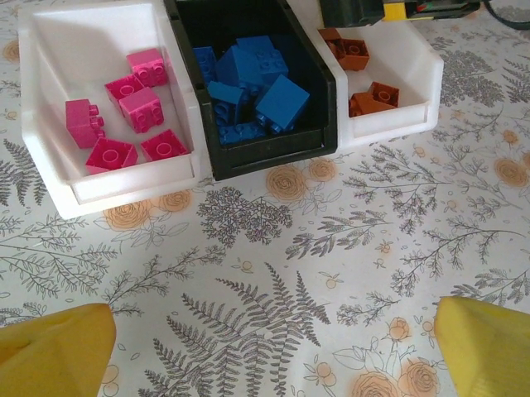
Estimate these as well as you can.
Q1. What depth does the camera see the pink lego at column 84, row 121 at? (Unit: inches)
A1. Depth: 11.0 in.

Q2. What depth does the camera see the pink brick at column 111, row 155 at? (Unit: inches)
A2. Depth: 11.1 in.

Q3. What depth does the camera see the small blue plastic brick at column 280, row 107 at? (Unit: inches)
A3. Depth: 11.2 in.

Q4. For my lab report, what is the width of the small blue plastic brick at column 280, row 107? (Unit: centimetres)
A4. I'd estimate 3.4 cm.

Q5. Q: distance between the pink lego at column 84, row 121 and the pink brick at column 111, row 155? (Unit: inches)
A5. That's roughly 1.4 in.

